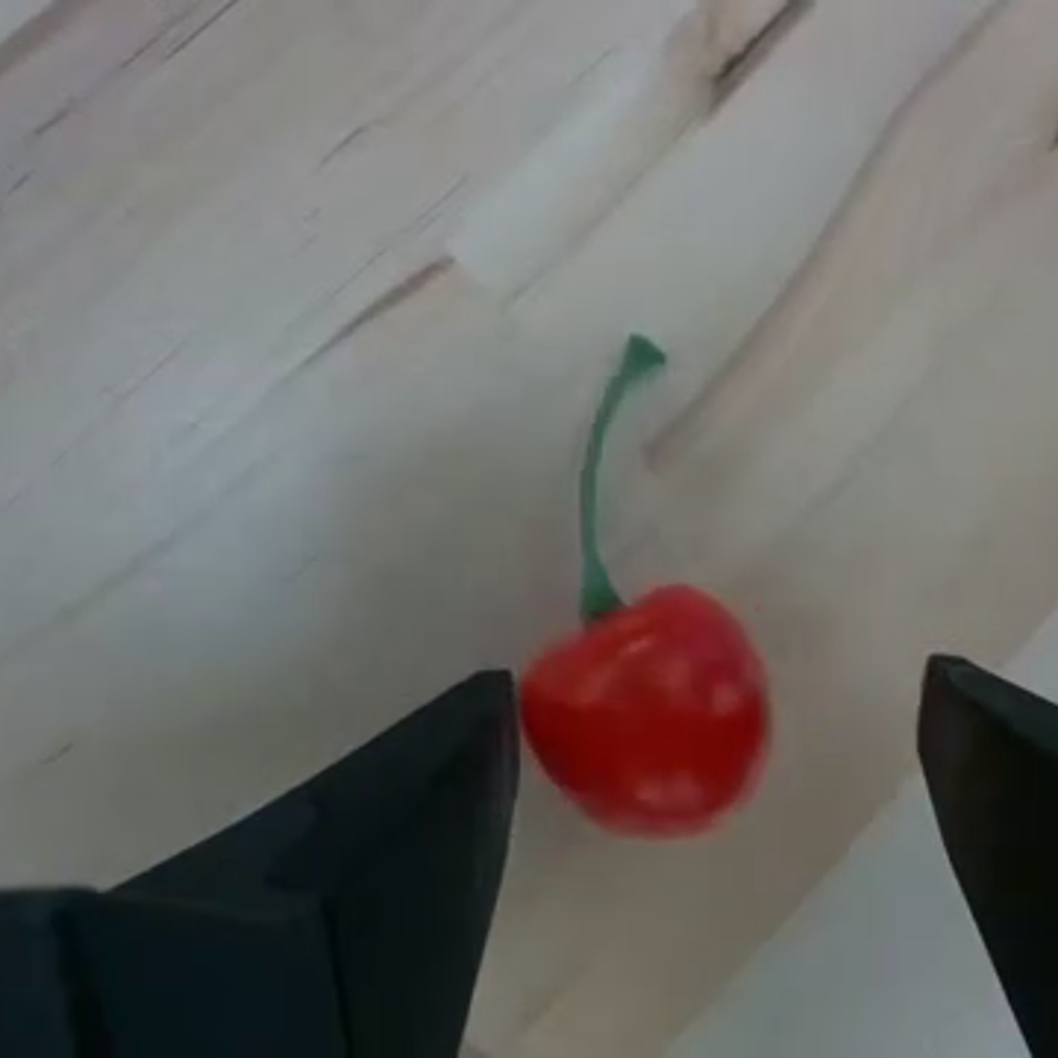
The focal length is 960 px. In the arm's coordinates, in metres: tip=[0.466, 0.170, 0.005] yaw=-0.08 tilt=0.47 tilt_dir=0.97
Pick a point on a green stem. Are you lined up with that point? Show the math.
Green stem: pixel (592, 512)
Where the gripper would land: (711, 705)
Error right in the image ≈ -0.013 m
Error up in the image ≈ 0.022 m
Image right, in the arm's axes = (cos(yaw), sin(yaw)) = (cos(-0.08), sin(-0.08)) = (0.997, -0.080)
Image up, in the arm's axes = (-sin(yaw), cos(yaw)) = (0.080, 0.997)
Move = error right × image right + error up × image up = -0.013 × (0.997, -0.080) + 0.022 × (0.080, 0.997) = (-0.011, 0.023) m
New position = tip + move = (0.466, 0.170) + (-0.011, 0.023) = (0.455, 0.193) m
Distance to move = √((-0.011)² + 0.023²) = 0.025 m
Lined up (within 0.02 m)? 0.025 ≥ 0.02, so no
